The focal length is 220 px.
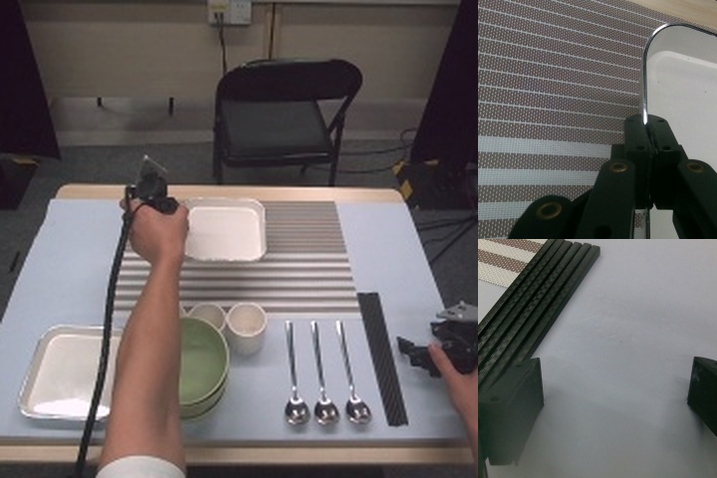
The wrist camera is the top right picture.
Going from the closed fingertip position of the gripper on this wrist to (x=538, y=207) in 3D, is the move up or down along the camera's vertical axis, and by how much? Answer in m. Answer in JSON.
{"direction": "down", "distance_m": 0.016}

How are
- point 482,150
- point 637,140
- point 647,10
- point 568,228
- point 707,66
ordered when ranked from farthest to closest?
point 647,10 > point 707,66 > point 482,150 > point 637,140 > point 568,228

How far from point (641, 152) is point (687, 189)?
2.1 centimetres

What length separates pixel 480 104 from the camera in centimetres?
16.9

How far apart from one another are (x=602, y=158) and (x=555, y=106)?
5.9cm

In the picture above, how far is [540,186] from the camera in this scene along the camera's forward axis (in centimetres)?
16.8

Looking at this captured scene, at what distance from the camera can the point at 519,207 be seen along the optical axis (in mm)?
161

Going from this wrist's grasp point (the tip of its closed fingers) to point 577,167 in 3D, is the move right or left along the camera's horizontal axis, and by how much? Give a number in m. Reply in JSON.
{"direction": "left", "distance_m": 0.039}

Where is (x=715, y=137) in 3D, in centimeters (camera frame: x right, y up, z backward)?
(9.9, -1.6, -17.1)

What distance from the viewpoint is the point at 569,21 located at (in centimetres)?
20.1

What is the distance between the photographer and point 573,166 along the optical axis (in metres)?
0.176

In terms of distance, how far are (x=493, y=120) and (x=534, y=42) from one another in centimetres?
7.3

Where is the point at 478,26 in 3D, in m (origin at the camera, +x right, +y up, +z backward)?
(-0.091, 0.072, -0.179)

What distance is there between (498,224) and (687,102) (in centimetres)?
16.8

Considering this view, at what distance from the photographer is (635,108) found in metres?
0.202

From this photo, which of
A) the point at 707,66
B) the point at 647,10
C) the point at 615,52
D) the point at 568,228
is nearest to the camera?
the point at 568,228

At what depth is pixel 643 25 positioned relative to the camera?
0.223m

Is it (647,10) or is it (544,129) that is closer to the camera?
(544,129)

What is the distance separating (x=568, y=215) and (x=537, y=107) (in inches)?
5.20

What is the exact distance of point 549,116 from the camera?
0.589ft

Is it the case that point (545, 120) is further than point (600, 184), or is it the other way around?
point (545, 120)

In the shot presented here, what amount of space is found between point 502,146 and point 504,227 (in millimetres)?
56

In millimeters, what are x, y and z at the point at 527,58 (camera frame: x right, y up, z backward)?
(-56, 50, -184)

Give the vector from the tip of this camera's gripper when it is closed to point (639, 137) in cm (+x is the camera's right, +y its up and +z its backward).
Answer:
(-0.6, 0.0, 2.4)

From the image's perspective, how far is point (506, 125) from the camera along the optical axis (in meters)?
0.170

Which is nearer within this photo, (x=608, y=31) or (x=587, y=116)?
(x=587, y=116)

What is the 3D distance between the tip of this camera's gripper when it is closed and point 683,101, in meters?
0.081
